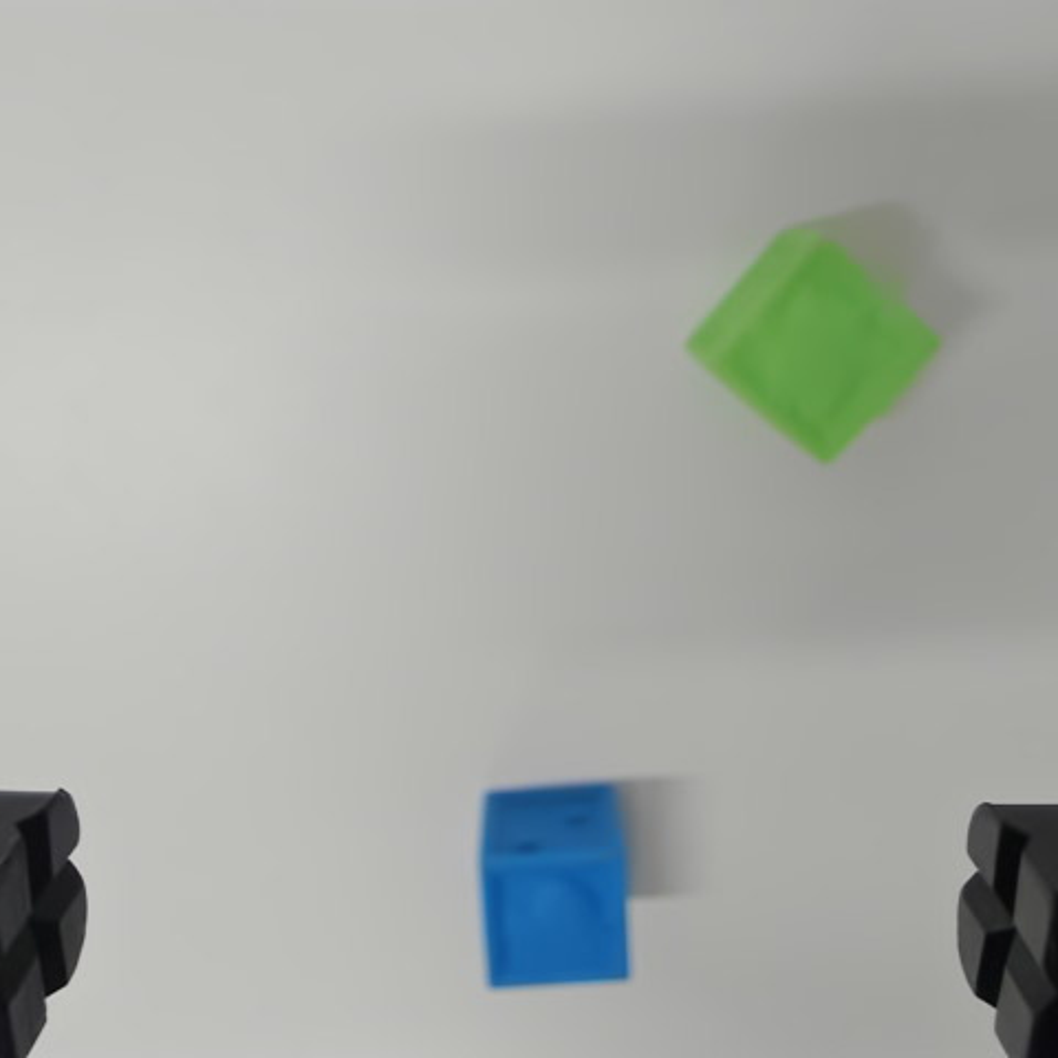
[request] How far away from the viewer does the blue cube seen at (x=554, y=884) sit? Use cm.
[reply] It's 40.8 centimetres away.
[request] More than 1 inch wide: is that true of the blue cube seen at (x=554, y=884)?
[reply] Yes.
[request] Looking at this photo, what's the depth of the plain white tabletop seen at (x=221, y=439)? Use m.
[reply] About 0.414 metres.
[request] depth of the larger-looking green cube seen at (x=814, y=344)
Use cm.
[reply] 36.2 centimetres or so.
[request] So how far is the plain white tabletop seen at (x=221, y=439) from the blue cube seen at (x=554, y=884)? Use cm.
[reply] About 20.5 centimetres.
